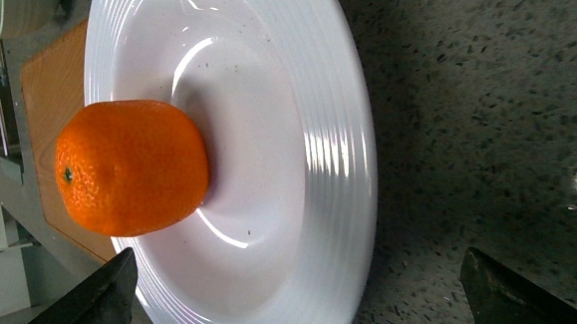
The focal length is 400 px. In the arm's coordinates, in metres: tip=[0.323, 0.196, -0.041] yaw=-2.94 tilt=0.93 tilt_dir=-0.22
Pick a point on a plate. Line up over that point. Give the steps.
Plate: at (216, 20)
Where the gripper would land: (344, 239)
Gap right in the picture ~ -0.088 m
Gap up in the picture ~ 0.073 m
Picture right, in the arm's axes = (cos(yaw), sin(yaw)) = (cos(-2.94), sin(-2.94)) = (-0.980, -0.200)
Picture up, in the arm's axes = (-sin(yaw), cos(yaw)) = (0.200, -0.980)
Move = gap right * picture right + gap up * picture up = -0.088 * (-0.980, -0.200) + 0.073 * (0.200, -0.980) = (0.101, -0.054) m
New position = tip + move = (0.323, 0.196) + (0.101, -0.054) = (0.424, 0.142) m
Distance to move = sqrt(0.101**2 + (-0.054)**2) = 0.115 m
Lined up to begin with (within 0.02 m)? 0.115 >= 0.02, so no
